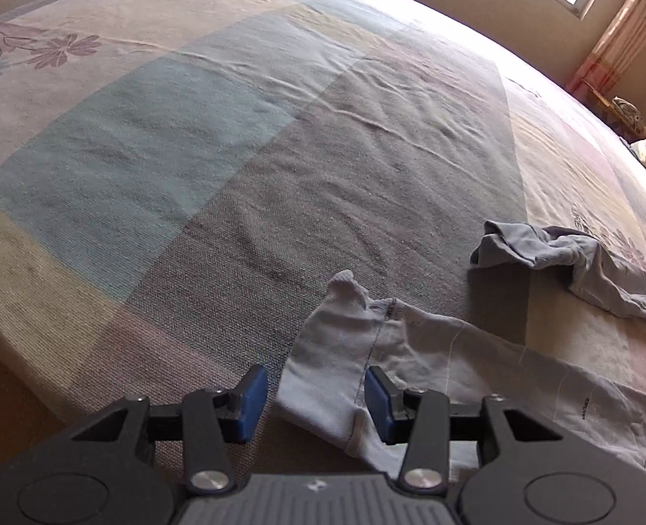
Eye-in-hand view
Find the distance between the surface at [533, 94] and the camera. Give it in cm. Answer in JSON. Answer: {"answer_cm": 71.7}
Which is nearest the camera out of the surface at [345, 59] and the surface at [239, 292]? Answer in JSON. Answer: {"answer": "surface at [239, 292]"}
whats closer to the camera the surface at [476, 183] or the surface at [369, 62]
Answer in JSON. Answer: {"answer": "surface at [476, 183]"}
